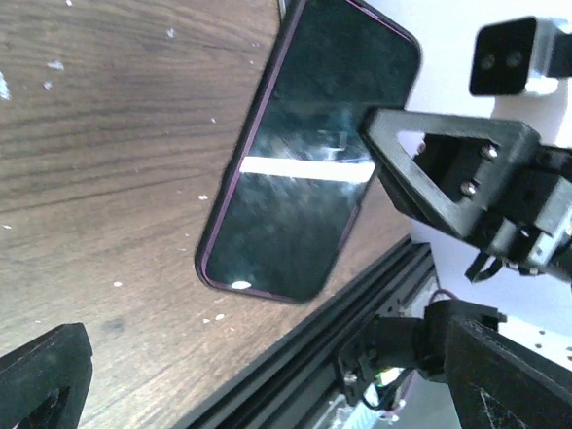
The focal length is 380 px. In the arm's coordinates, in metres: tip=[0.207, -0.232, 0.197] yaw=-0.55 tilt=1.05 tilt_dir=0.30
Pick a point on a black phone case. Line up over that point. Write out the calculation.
Black phone case: at (285, 34)
Going straight down, the gripper lands at: (16, 328)
Offset right in the image ≈ 0.033 m
Offset up in the image ≈ 0.122 m
Image right, in the arm's axes = (cos(yaw), sin(yaw)) = (cos(-0.55), sin(-0.55)) = (0.853, -0.523)
Image up, in the arm's axes = (-sin(yaw), cos(yaw)) = (0.523, 0.853)
Move = offset right × image right + offset up × image up = 0.033 × (0.853, -0.523) + 0.122 × (0.523, 0.853) = (0.092, 0.087) m
Goal = tip + move = (0.207, -0.232) + (0.092, 0.087) = (0.299, -0.145) m
Length of the move = √(0.092² + 0.087²) = 0.127 m
Lined up before moving (within 0.02 m)? 0.127 ≥ 0.02, so no
